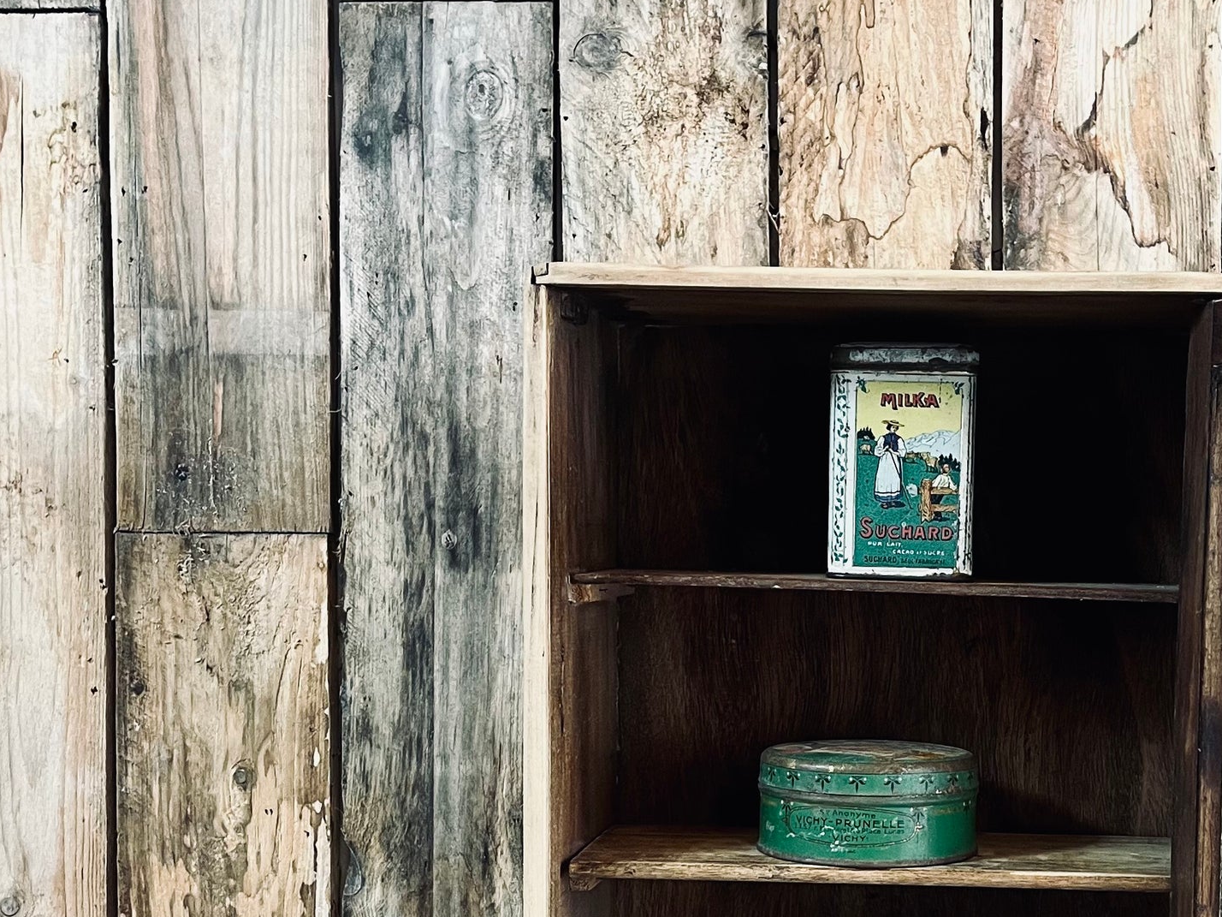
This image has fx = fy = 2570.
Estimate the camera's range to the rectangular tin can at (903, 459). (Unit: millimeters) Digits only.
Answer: 1746
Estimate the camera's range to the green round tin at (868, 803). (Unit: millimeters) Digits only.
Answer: 1719
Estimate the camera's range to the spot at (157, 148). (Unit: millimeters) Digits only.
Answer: 1922
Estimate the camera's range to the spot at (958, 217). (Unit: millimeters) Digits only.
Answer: 1916
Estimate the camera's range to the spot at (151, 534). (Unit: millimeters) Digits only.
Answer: 1936
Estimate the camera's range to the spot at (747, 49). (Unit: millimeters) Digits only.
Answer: 1913
